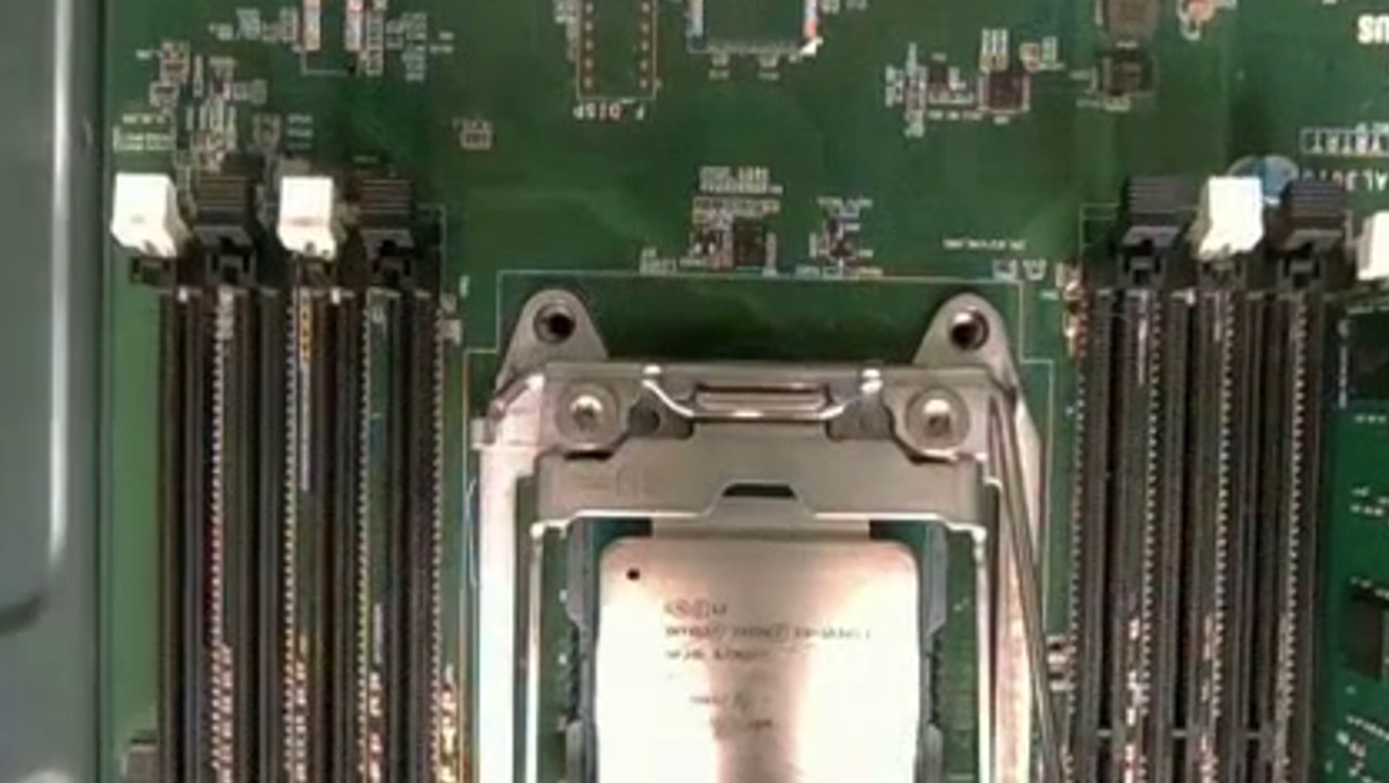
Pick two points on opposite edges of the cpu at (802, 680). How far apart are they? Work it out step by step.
Physical span ~ 4.5 cm
Opposite edges: (587, 677), (924, 683)
Apparent span = sqrt((924 - 587)**2 + (683 - 677)**2) = 337 px
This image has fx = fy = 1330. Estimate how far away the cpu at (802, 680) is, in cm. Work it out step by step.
Distance = focal length * physical span / apparent span = 1330 * 4.5 / 337 = 17.8 cm
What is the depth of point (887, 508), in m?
0.177
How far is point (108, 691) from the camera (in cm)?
18.3
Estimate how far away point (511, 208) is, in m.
0.182
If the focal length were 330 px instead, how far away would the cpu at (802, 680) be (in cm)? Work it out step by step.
Distance = focal length * physical span / apparent span = 330 * 4.5 / 337 = 4.4 cm
